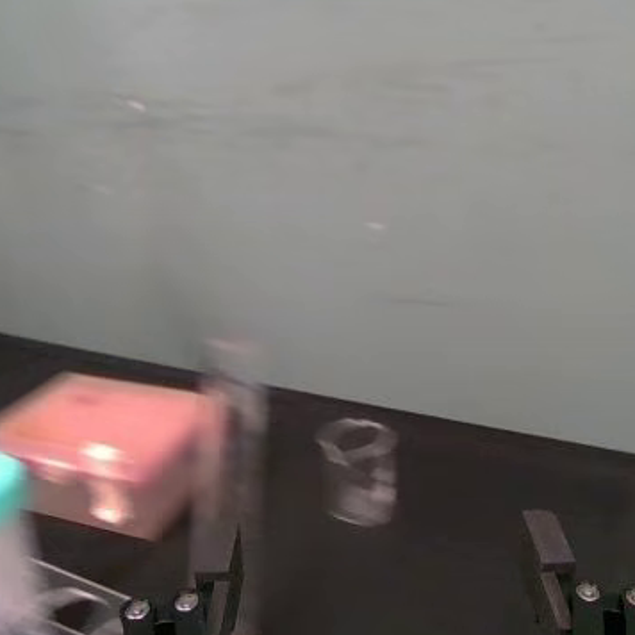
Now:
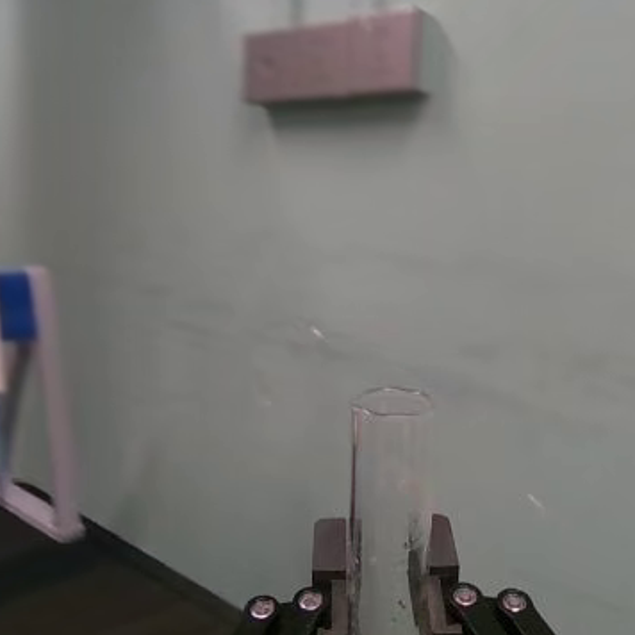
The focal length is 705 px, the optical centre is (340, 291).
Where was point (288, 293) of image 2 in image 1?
[99, 71]
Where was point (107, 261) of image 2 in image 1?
out of view
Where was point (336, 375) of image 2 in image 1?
[166, 145]
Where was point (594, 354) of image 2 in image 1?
[400, 67]
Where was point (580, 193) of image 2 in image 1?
out of view
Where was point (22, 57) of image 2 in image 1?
out of view
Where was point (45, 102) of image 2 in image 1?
out of view
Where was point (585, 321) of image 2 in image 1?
[388, 37]
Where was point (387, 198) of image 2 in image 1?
out of view
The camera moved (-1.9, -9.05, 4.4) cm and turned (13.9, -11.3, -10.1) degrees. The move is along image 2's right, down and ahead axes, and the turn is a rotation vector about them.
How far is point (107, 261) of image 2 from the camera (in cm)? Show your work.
In image 1: out of view, so can't triangulate
Depth ~ 120.0 cm
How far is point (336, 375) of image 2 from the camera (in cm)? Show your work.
In image 1: (166, 145)
Lens distortion: small
Without the rotation = (166, 145) rotated by (-13.9, 11.3, 10.1) degrees = (323, 304)
Disparity in y = 304 - 375 = -71 px
Pixels from centre = 304 - 291 = 13 px
Depth = (focal length * move down - pixels from centre * move ahead) / disparity = (705 * (-9.05) - 13 * 4.4) / (-71) = (-6380.25 - 57.2) / (-71) = -6437.45 / (-71) = 90.7 cm
